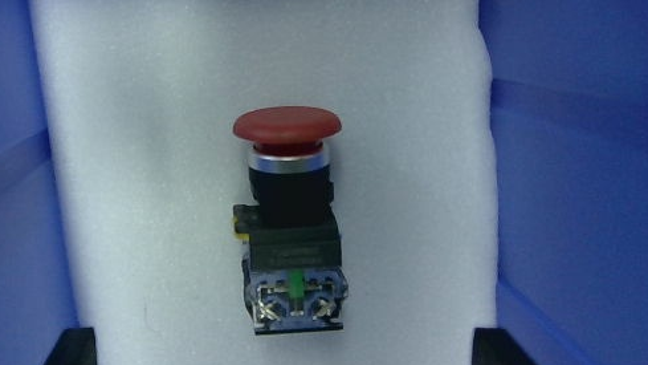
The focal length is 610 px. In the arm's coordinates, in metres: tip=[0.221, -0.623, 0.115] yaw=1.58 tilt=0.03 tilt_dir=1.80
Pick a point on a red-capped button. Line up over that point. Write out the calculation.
Red-capped button: pixel (284, 129)
Spot straight below the gripper: (273, 266)
Error right in the image ~ 0.003 m
Error up in the image ~ 0.049 m
Image right, in the arm's axes = (cos(yaw), sin(yaw)) = (cos(1.58), sin(1.58)) = (-0.009, 1.000)
Image up, in the arm's axes = (-sin(yaw), cos(yaw)) = (-1.000, -0.009)
Move = error right * image right + error up * image up = 0.003 * (-0.009, 1.000) + 0.049 * (-1.000, -0.009) = (-0.049, 0.003) m
Goal = tip + move = (0.221, -0.623) + (-0.049, 0.003) = (0.172, -0.620) m
Length of the move = sqrt((-0.049)**2 + 0.003**2) = 0.049 m
Already lined up (within 0.02 m)? 0.049 >= 0.02, so no
